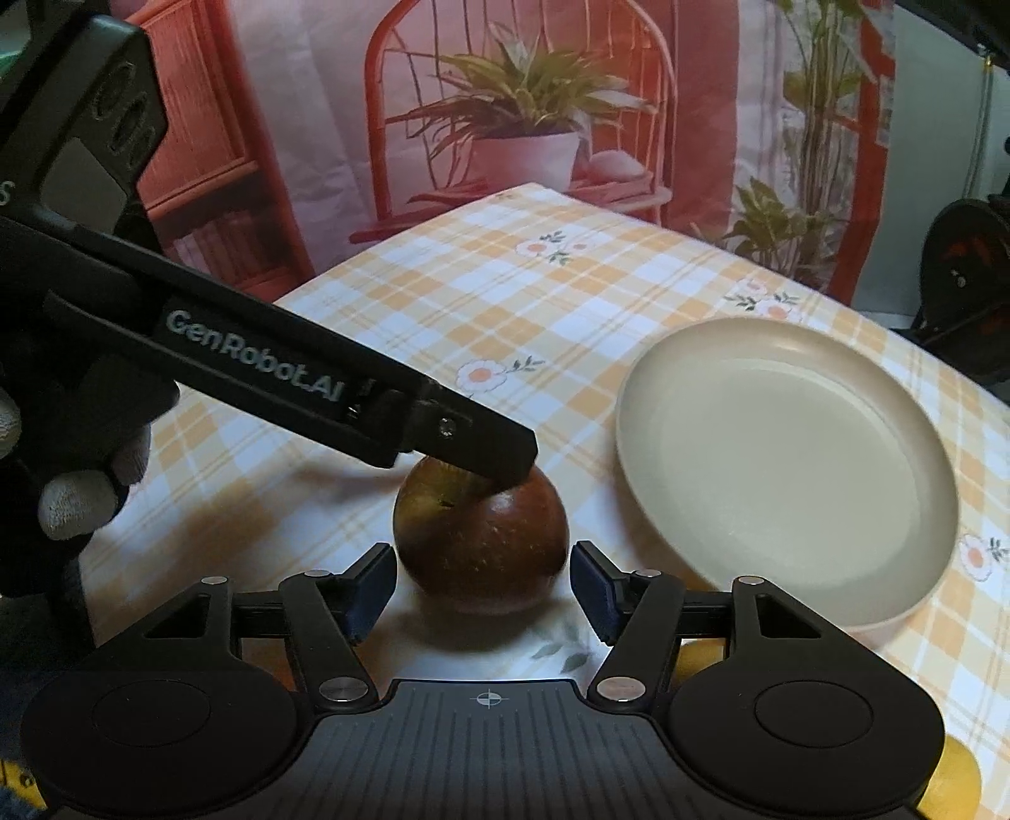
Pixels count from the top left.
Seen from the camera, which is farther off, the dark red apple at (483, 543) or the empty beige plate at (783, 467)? empty beige plate
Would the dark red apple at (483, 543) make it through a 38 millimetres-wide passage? nope
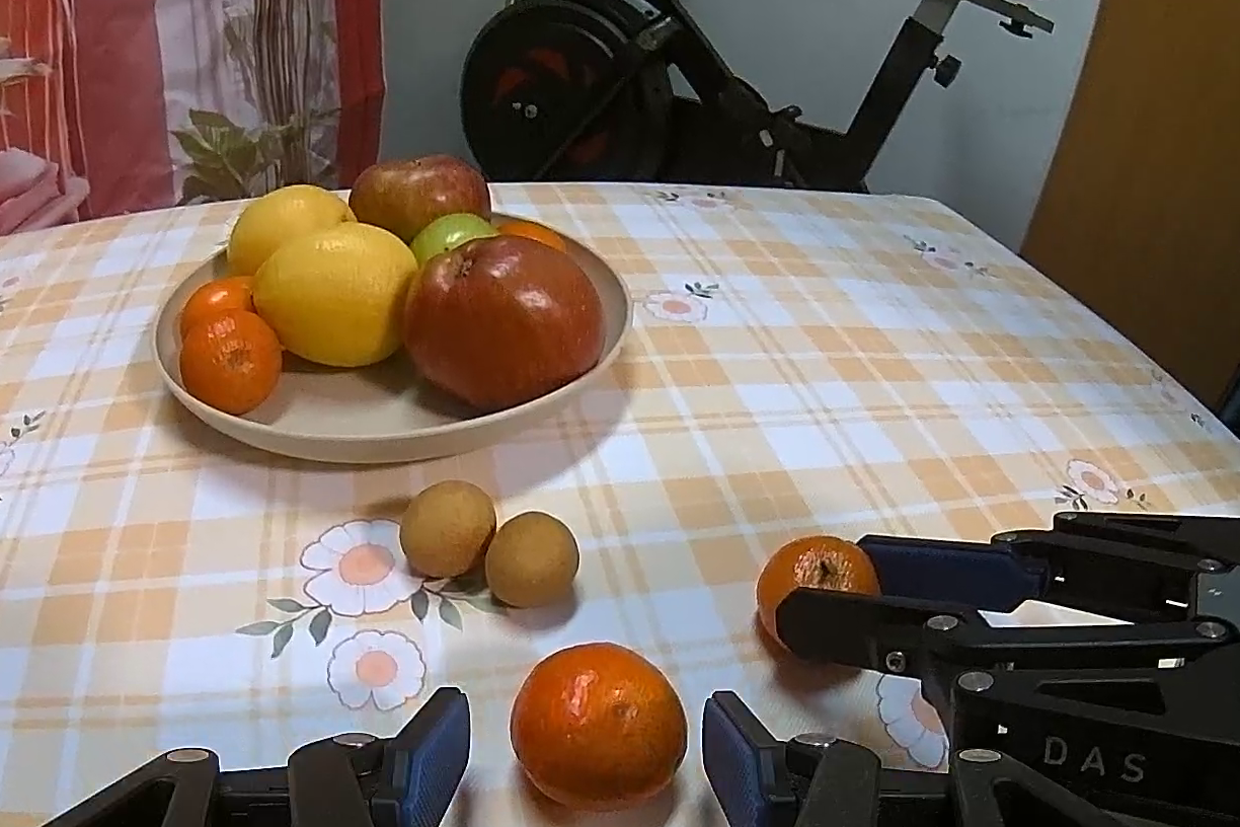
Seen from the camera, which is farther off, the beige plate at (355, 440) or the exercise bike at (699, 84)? exercise bike
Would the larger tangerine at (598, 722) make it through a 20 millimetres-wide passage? nope
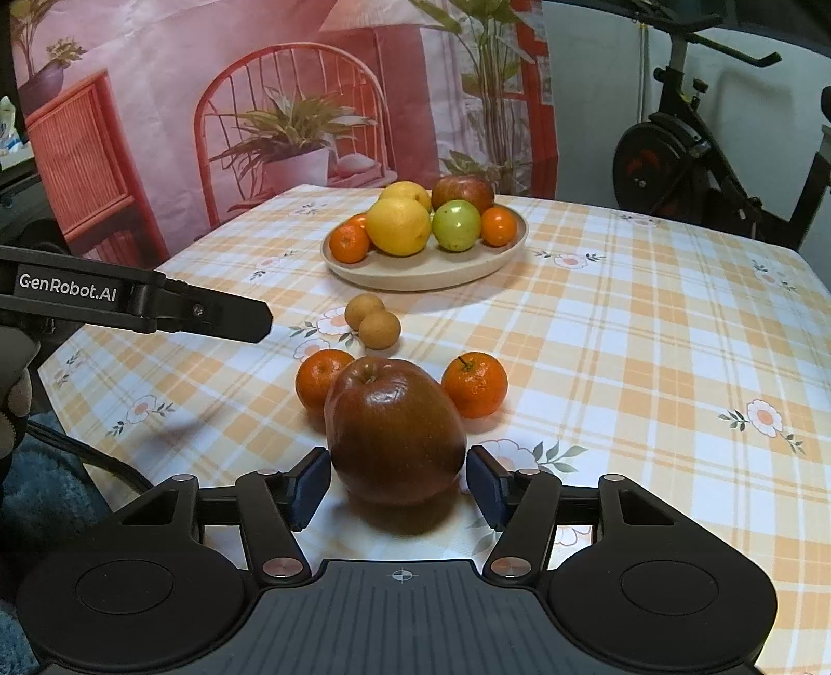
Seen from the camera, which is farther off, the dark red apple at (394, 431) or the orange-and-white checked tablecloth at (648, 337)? orange-and-white checked tablecloth
